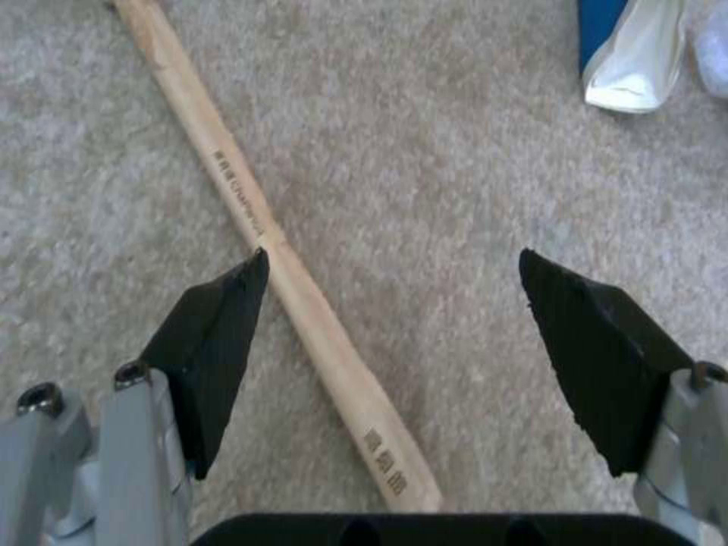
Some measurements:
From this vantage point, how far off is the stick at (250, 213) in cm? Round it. Its depth is about 16 centimeters.
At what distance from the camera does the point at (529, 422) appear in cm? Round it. 17 centimeters, roughly.
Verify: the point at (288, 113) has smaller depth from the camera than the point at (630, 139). Yes.
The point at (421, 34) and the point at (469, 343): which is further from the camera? The point at (421, 34).
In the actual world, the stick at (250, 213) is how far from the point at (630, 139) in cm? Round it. I'd say 26 centimeters.
